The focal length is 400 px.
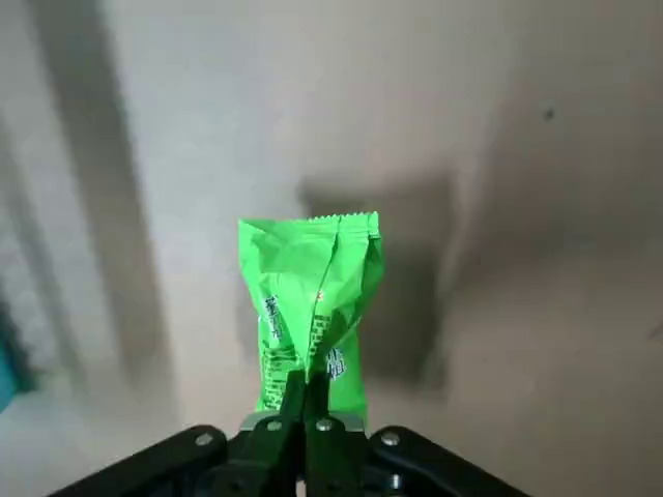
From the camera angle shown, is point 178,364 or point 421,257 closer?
point 421,257

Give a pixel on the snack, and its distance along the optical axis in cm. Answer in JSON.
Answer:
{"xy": [312, 294], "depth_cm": 13.6}

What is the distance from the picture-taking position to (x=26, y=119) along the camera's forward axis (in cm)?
20.0

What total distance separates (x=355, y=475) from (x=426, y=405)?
0.459 feet

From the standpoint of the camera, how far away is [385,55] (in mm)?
144

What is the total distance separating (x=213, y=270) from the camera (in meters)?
0.209

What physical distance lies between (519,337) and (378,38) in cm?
13.7

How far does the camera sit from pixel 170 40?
164mm

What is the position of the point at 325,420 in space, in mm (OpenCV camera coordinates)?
(-2, 46, 108)

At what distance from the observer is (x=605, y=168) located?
14.1cm

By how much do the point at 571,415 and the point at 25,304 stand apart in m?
0.330

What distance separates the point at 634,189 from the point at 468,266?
64mm

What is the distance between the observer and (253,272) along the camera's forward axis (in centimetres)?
14.5

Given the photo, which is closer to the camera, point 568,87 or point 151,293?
point 568,87

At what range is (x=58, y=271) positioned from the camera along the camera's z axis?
0.242 meters

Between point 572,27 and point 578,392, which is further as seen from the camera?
point 578,392

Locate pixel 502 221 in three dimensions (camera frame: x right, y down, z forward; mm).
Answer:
(67, -12, 158)

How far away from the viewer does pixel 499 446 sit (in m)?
0.208
